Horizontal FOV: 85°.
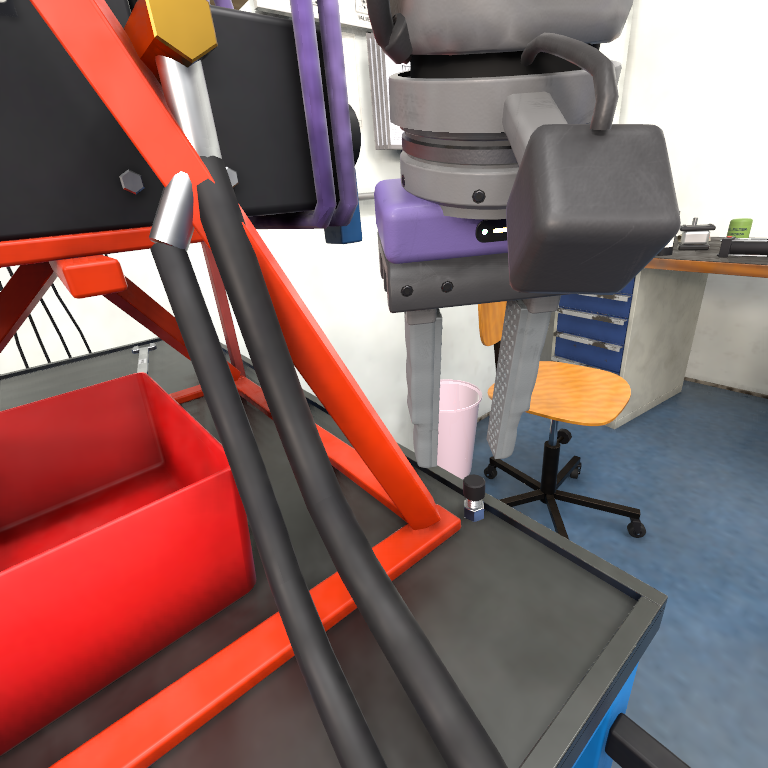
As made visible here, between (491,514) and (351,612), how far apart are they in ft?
0.488

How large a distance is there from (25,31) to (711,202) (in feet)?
9.392

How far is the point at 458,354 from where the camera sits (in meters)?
2.050

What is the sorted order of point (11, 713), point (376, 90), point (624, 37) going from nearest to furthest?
1. point (11, 713)
2. point (376, 90)
3. point (624, 37)

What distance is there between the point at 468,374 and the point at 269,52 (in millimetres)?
1902

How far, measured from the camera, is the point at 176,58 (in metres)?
0.204

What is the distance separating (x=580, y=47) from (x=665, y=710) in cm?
140.5

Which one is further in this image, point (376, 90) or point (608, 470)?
point (608, 470)

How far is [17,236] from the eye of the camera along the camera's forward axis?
0.264 m

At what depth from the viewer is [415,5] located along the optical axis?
0.343 ft

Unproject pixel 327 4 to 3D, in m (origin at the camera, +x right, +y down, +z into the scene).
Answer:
(-0.045, -0.301, 0.328)

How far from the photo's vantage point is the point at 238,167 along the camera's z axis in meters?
0.340

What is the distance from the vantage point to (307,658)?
20.4 cm

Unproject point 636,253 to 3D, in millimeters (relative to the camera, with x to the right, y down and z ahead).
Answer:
(45, -23, 73)

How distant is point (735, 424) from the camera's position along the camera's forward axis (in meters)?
2.077

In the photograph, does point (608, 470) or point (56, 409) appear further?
point (608, 470)

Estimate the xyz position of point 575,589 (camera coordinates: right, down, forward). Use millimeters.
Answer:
(137, 147, 296)

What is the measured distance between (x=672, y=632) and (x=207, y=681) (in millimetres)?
1396

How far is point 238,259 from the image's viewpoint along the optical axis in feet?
0.765

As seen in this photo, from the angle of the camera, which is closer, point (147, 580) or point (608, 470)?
point (147, 580)

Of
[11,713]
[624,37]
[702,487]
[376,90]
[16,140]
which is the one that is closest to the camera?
[11,713]

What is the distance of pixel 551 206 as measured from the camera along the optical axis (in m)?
0.069

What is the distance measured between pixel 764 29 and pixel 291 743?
3.004 metres
